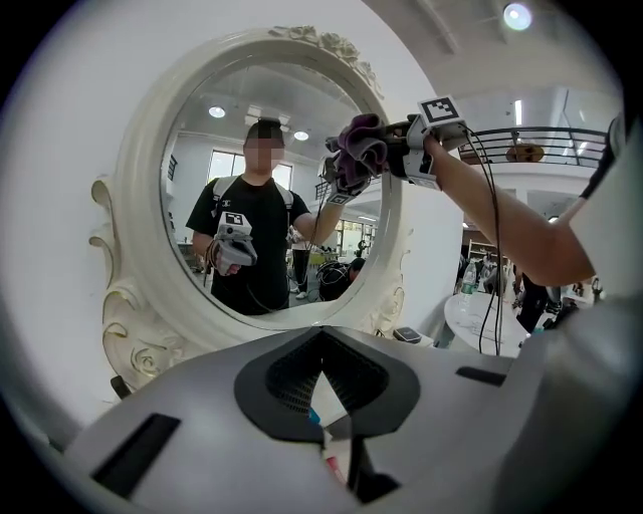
camera-to-point at (244,326) distance (metres)	0.20
the point at (436,168) vs the point at (393,300) closest	point at (436,168)
Euclidean distance the point at (401,309) to the point at (358,316) (metres)	0.20
the point at (401,309) distance from viewpoint (metres)	0.42
